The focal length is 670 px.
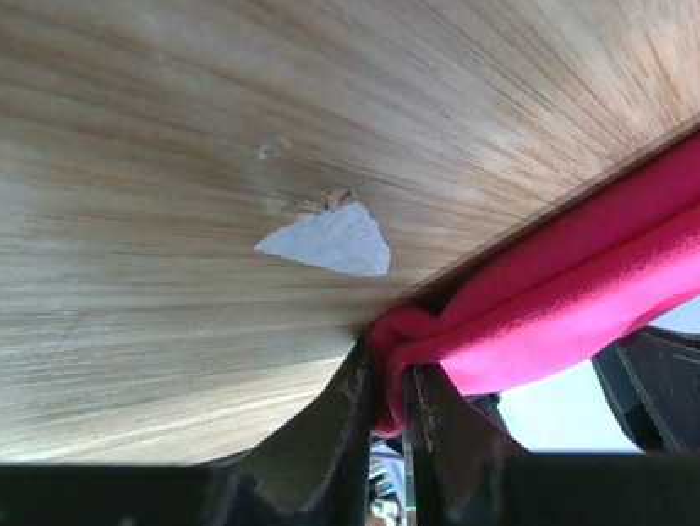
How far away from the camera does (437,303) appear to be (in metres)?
0.143

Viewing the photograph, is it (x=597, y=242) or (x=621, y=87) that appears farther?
(x=597, y=242)

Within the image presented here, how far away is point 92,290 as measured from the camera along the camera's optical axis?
0.065 m

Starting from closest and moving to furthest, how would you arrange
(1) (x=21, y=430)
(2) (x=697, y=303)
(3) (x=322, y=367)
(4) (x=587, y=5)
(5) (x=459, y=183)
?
(4) (x=587, y=5), (5) (x=459, y=183), (1) (x=21, y=430), (3) (x=322, y=367), (2) (x=697, y=303)

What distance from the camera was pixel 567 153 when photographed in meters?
0.086

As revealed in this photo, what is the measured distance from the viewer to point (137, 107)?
43 mm

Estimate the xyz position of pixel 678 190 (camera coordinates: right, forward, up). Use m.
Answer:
(0.054, 0.104, 0.012)

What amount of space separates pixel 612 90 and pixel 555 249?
0.047 metres

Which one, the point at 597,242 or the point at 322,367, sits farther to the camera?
the point at 322,367

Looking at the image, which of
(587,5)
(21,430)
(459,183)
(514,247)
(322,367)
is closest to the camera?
(587,5)

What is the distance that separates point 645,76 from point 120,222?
5.7 cm

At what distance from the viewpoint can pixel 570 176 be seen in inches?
3.80

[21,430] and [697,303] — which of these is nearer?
[21,430]

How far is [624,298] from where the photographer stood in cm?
12.3

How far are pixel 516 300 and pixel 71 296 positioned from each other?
0.080 m

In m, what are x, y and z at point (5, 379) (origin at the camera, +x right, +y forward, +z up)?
(-0.039, 0.079, -0.013)

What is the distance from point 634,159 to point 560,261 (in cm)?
2.2

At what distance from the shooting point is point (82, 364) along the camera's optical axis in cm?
8.5

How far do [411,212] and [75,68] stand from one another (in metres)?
0.051

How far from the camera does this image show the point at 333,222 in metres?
0.075

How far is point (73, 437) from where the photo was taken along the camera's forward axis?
0.387ft

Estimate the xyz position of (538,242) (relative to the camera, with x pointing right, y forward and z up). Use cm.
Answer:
(3.4, 11.8, 0.4)
